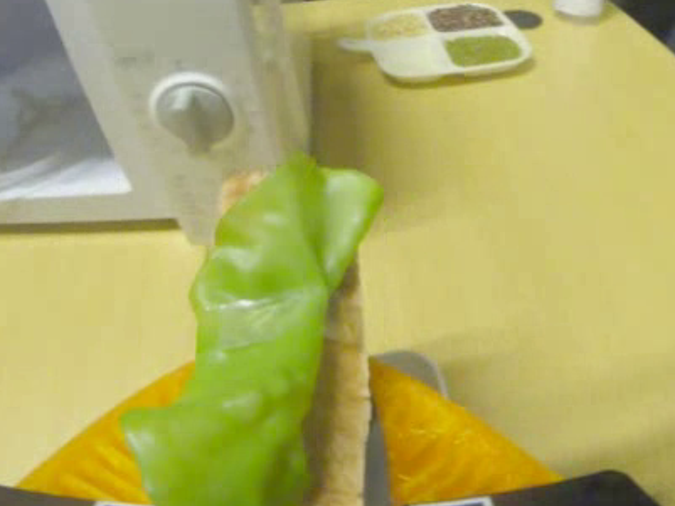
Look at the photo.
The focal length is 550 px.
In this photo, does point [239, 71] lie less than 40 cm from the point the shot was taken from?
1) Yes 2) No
1)
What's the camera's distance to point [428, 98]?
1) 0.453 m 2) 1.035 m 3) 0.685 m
1)
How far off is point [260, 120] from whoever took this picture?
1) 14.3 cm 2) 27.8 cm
2)
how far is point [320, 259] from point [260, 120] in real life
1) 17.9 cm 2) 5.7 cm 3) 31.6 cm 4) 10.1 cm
1)
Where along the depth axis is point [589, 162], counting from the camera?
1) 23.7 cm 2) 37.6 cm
2)
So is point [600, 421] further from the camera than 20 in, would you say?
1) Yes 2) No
2)
